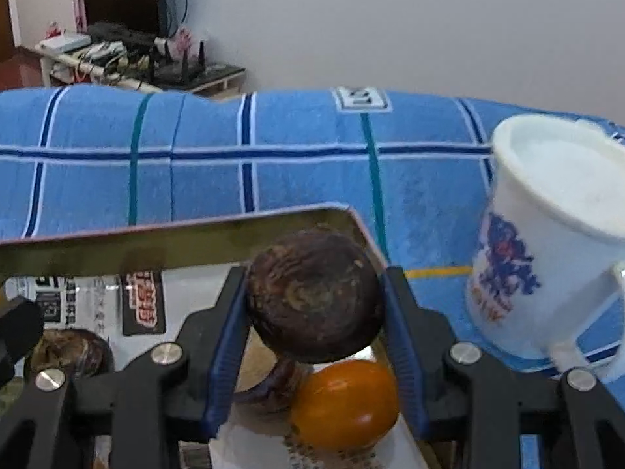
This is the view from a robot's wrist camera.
**Straight-line distance, the white flowered mug seen at (576, 215) to the rough dark round fruit seen at (315, 295)?**
10 centimeters.

**For the rough dark round fruit seen at (315, 295), is its width over 8 centimeters? (yes/no)**
No.

